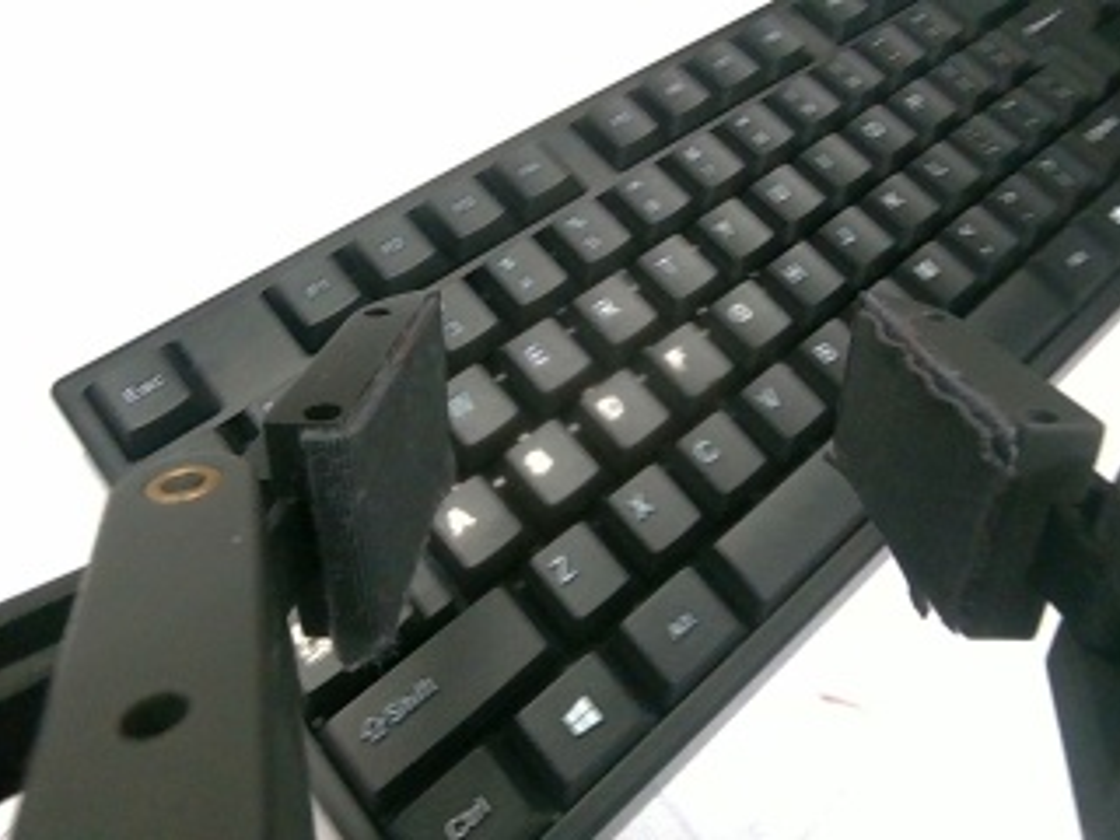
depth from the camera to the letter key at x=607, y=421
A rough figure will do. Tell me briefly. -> The letter key at x=607, y=421 sits 6 inches from the camera.
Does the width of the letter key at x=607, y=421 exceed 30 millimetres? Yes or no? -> No
